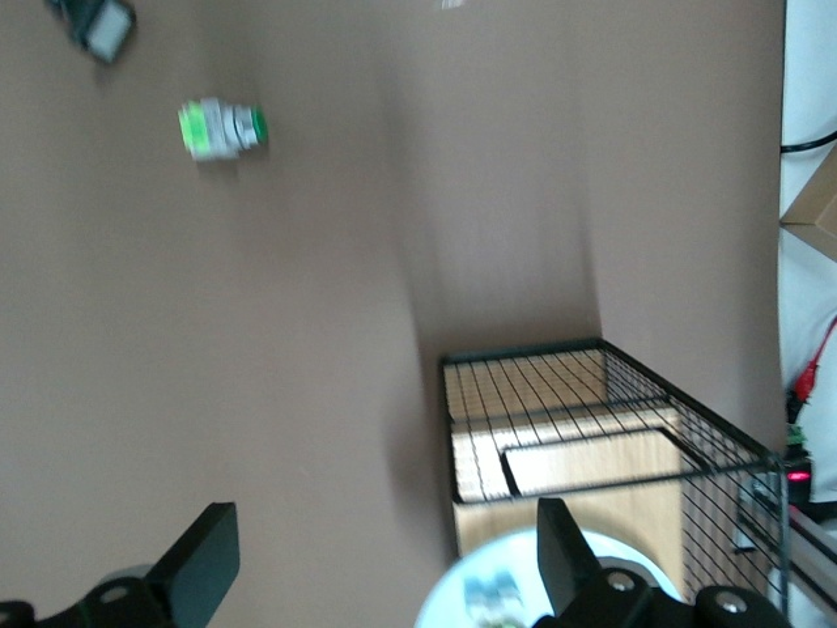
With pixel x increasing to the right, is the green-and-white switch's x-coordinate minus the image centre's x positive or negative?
negative
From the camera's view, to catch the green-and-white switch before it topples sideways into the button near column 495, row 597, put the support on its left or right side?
right
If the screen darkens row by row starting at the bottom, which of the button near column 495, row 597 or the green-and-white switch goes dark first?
the button
